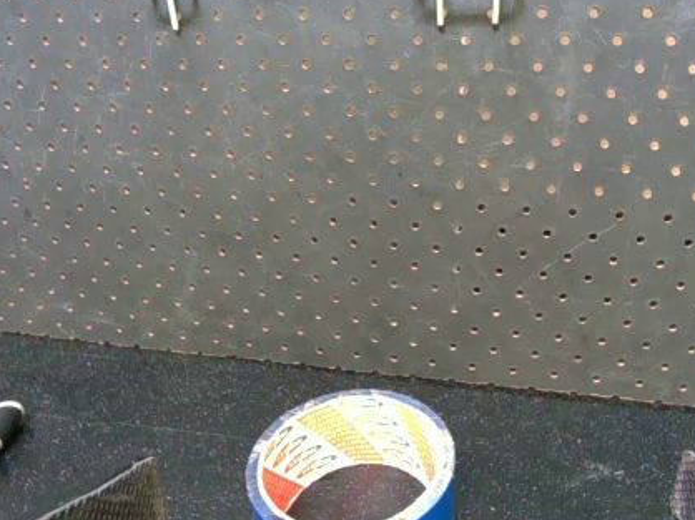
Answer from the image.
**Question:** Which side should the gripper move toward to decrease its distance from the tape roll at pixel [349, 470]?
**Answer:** left

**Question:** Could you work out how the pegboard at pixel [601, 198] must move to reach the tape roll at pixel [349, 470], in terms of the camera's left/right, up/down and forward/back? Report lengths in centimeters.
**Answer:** left 13.7, down 14.9 and back 0.0

